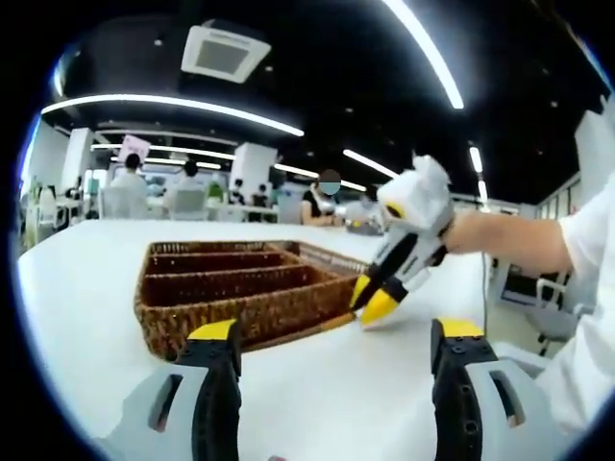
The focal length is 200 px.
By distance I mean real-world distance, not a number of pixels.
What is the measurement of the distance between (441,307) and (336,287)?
0.209 meters

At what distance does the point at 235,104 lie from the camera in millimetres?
2467

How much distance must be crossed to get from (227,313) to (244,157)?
4172 mm

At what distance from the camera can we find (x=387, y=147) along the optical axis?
3.811 meters

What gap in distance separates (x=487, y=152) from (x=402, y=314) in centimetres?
447.0

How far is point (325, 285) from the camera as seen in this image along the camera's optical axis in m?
0.234

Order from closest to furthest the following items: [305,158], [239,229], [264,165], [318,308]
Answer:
[318,308] < [239,229] < [264,165] < [305,158]

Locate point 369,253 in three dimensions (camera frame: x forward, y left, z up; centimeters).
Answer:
(72.4, -15.4, -5.9)

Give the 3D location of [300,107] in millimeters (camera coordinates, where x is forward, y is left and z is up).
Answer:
(2743, 424, 2066)

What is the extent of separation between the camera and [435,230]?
0.202 meters

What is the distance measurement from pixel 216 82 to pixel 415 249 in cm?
305.1

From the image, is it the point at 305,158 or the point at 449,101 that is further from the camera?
the point at 305,158

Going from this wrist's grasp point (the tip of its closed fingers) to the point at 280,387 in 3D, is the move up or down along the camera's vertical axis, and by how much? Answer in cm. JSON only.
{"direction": "down", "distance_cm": 6.8}

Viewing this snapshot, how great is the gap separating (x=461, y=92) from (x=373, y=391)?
3.143 m

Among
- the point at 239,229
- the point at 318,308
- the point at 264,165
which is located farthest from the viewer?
the point at 264,165

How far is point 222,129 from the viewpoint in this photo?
334.9 cm

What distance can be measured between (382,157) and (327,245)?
4038 mm

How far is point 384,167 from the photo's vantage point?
13.963 ft

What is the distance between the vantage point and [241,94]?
224.2cm

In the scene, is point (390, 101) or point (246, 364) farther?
point (390, 101)

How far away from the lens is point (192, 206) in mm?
1717

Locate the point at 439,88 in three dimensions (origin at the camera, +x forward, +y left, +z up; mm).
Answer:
(1843, -1493, 1962)

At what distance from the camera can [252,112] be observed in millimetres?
2765

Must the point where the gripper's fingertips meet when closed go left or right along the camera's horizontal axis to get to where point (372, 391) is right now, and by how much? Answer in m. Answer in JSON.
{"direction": "right", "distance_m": 0.040}

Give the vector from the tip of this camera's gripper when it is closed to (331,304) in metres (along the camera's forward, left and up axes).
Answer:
(0.121, -0.008, -0.035)

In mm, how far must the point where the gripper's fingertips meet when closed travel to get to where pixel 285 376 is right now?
74
